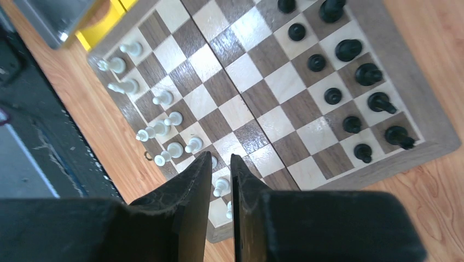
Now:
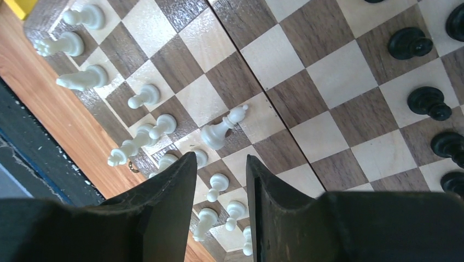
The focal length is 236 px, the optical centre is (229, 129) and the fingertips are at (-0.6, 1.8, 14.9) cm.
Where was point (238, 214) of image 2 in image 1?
[223, 186]
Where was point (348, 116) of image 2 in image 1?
[292, 108]
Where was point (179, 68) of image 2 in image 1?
[187, 80]
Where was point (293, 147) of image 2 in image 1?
[260, 132]
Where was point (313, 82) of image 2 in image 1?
[269, 87]
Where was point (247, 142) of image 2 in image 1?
[230, 130]
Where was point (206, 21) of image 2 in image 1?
[205, 51]
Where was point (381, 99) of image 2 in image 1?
[309, 96]
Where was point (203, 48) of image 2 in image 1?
[202, 67]
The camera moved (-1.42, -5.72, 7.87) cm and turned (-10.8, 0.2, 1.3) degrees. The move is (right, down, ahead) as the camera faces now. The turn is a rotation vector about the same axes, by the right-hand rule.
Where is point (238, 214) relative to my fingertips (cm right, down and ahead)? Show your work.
Same point in image 1: (223, 186)
Lens distortion: small
Corrected for the turn = (223, 186) rotated by (10.8, -0.2, -1.3) degrees = (223, 141)
Shift in y = 141 - 214 = -73 px
Pixels from centre = 141 - 129 = 12 px
Depth = (focal length * move down - pixels from centre * move ahead) / shift = (236 * (-5.72) - 12 * 7.87) / (-73) = (-1349.92 - 94.44) / (-73) = -1444.36 / (-73) = 19.8 cm
Right of the camera = (x - centre x) * depth / focal length = (238 - 229) * 19.8 / 236 = 0.8 cm
Down from the camera = (y - centre y) * depth / focal length = (214 - 129) * 19.8 / 236 = 7.1 cm
Offset = (right, down, depth) - fingertips = (0.8, 7.1, 19.8) - (-0.6, 1.8, 14.9) = (1.4, 5.3, 4.9) cm
Between the fingers? no
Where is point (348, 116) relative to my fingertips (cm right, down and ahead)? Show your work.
Same point in image 1: (292, 108)
Lens distortion: small
Corrected for the turn = (292, 108) rotated by (10.8, -0.2, -1.3) degrees = (292, 60)
Shift in x = 292 - 348 = -56 px
Pixels from centre = 292 - 229 = 63 px
Depth = (focal length * move right - pixels from centre * move ahead) / shift = (236 * (-1.42) - 63 * 7.87) / (-56) = (-335.12 - 495.81) / (-56) = -830.93 / (-56) = 14.8 cm
Right of the camera = (x - centre x) * depth / focal length = (348 - 229) * 14.8 / 236 = 7.5 cm
Down from the camera = (y - centre y) * depth / focal length = (116 - 129) * 14.8 / 236 = -0.8 cm
Offset = (right, down, depth) - fingertips = (7.5, -0.8, 14.8) - (-0.6, 1.8, 14.9) = (8.1, -2.6, -0.1) cm
Between the fingers? no
